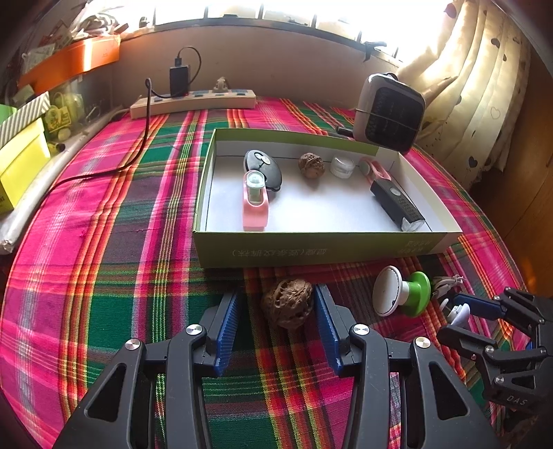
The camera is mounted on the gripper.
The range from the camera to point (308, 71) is 17in.
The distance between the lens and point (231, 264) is 5in.
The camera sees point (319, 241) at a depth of 5in.
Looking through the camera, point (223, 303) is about 4in away.
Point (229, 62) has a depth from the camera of 15in.
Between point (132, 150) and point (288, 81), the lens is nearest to point (132, 150).
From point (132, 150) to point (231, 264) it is 9in.
